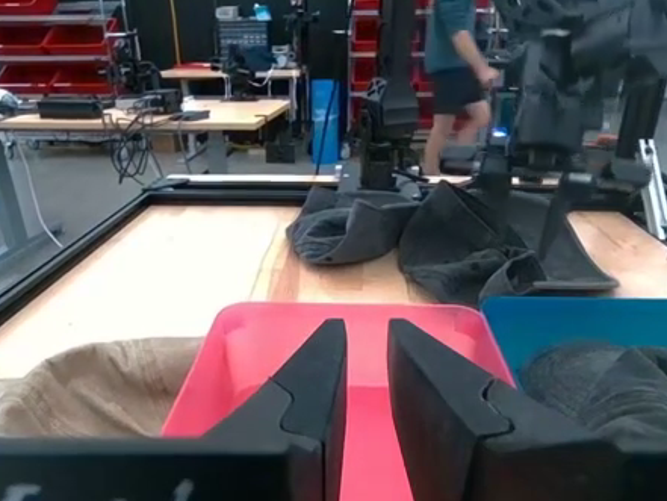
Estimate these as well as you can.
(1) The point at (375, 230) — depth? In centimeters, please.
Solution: 58.3 cm.
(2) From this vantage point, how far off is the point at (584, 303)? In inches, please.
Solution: 14.0 in.
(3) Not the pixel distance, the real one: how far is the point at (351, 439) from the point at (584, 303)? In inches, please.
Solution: 7.6 in.
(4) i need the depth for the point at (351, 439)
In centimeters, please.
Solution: 31.9 cm.
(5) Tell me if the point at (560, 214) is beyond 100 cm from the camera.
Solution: No.
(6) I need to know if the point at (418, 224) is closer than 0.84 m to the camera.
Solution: Yes.
